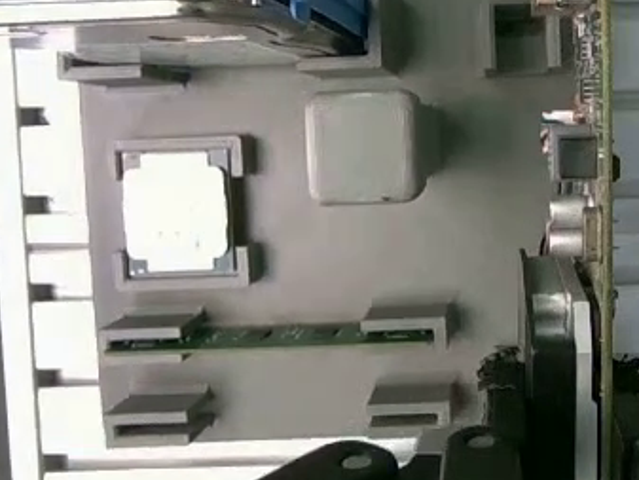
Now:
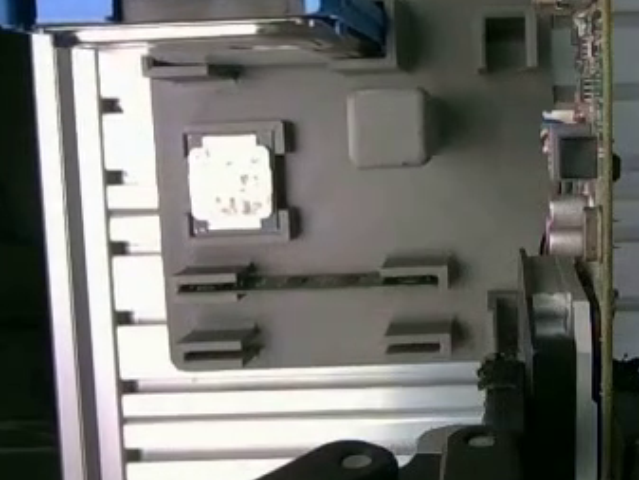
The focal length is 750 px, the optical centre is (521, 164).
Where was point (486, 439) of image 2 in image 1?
on the gripper
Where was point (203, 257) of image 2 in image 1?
[142, 304]
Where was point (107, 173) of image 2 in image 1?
[27, 199]
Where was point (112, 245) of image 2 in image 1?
[33, 288]
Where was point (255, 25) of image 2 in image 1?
[174, 2]
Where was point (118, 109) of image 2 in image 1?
[43, 120]
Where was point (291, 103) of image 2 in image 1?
[251, 113]
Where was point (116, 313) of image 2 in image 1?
[38, 372]
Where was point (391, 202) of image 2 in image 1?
[377, 235]
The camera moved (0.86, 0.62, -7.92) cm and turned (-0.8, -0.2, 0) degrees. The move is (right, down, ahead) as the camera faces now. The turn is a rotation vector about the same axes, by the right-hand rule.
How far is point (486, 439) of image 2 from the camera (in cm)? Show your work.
In image 1: it moves with the camera, so can't triangulate
Depth ≈ 11.1 cm
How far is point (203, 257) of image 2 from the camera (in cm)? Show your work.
In image 1: (142, 304)
Lens distortion: small
Corrected for the turn = (142, 304) rotated by (0.8, 0.2, 0) degrees = (146, 293)
Shift in x = 146 − 203 = -57 px
Pixels from centre = 146 − 521 = -375 px
Depth = (focal length × move right − pixels from centre × move ahead) / shift = (750 × 0.86 − (-375) × (-7.92)) / (-57) = (645 − 2970) / (-57) = -2325 / (-57) = 40.8 cm
